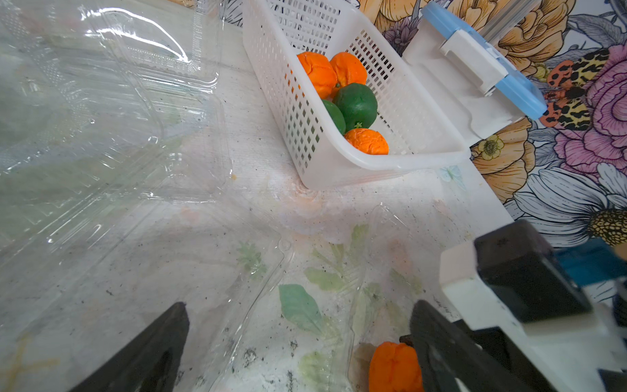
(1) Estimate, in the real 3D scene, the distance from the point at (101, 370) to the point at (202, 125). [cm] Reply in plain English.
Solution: Around 22.3 cm, point to point.
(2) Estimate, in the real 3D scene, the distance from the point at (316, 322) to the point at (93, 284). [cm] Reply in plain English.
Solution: Around 16.4 cm, point to point.
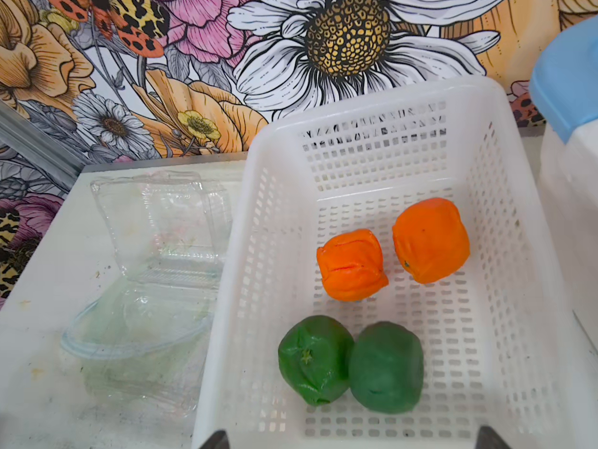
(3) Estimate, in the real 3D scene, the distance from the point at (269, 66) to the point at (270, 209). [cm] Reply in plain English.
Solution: Around 18.4 cm, point to point.
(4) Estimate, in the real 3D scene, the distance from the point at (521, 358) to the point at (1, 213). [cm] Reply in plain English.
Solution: Around 82.8 cm, point to point.
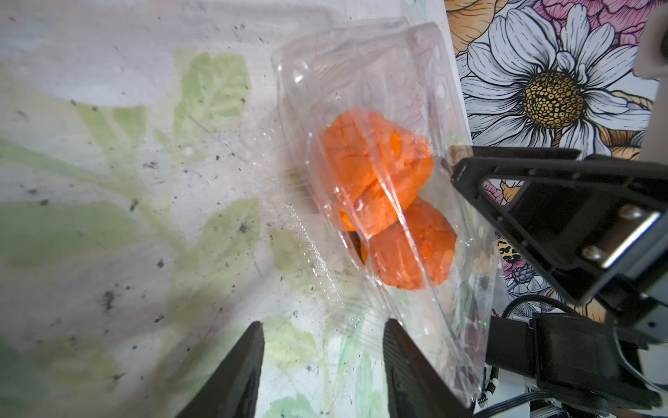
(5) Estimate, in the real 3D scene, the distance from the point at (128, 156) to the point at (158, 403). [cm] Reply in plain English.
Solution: Around 8.3 cm, point to point.
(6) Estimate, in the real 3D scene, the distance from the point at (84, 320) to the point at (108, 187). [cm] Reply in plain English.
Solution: Around 4.0 cm, point to point.
